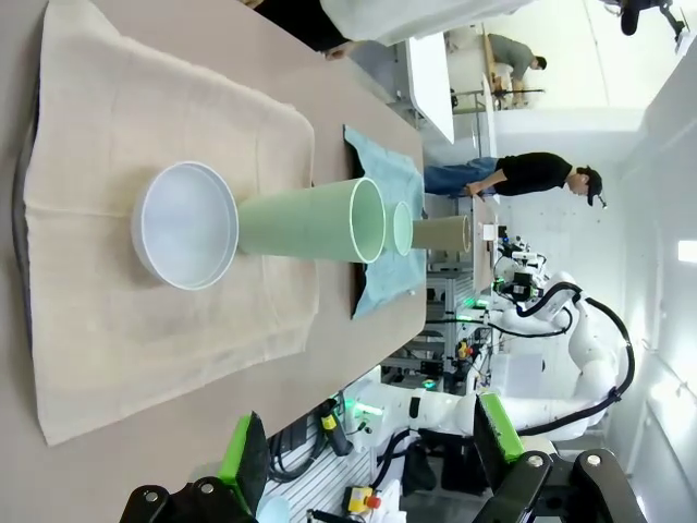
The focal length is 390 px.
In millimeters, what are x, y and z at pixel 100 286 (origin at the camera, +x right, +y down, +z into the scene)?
(-217, 14, 310)

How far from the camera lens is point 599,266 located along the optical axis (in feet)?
13.715

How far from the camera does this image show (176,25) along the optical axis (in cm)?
36.8

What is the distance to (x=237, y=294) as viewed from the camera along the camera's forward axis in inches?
19.37

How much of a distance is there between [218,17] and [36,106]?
30.0cm

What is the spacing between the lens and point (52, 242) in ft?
0.851

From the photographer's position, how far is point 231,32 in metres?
0.465

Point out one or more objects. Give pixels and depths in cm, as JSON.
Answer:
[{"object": "white bowl", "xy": [184, 226], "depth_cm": 38.4}]

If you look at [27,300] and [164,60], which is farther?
[164,60]

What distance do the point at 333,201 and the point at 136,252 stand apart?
0.653 ft

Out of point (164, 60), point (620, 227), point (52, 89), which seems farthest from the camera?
point (620, 227)

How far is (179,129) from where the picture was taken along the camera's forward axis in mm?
384

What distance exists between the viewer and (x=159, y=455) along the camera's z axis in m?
0.387

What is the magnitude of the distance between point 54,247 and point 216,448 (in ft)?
1.131

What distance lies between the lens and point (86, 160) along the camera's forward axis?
28.4 cm

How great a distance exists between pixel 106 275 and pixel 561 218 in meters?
4.912

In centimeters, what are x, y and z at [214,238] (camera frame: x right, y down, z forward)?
(-13.7, -3.4, 40.7)

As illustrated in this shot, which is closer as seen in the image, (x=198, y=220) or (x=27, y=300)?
(x=27, y=300)
